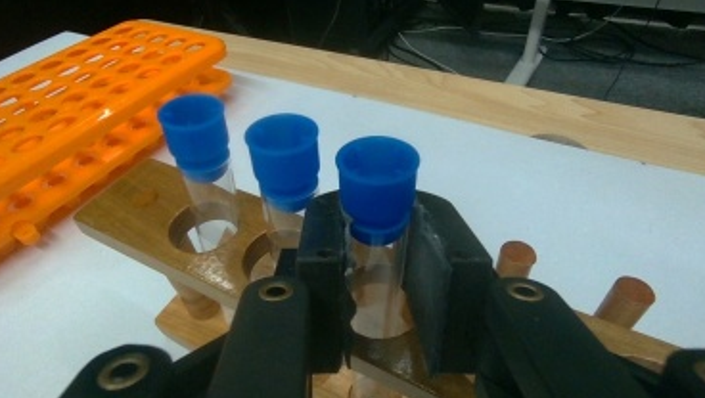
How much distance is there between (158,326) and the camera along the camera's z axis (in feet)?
0.60

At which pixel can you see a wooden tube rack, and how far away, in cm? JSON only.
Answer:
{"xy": [144, 222], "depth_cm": 12.9}

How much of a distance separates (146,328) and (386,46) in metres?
1.72

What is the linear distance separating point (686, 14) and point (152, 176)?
208.3 cm

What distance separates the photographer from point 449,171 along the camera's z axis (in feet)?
0.87

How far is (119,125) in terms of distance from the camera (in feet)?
0.85

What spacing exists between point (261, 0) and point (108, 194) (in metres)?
1.44

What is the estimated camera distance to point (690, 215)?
22.9cm

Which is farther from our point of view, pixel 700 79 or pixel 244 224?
pixel 700 79

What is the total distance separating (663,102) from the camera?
1.35m

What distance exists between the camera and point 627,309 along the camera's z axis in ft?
0.38

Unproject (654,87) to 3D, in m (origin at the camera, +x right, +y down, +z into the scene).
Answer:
(0.997, -0.370, 1.419)

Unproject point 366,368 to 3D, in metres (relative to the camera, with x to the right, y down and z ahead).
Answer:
(0.003, 0.035, 0.085)

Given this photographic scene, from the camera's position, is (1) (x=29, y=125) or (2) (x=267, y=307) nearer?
(2) (x=267, y=307)

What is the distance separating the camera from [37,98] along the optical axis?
27.2 centimetres

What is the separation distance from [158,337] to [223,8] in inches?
57.49

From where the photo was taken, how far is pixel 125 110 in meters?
0.26

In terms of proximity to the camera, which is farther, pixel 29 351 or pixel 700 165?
pixel 700 165
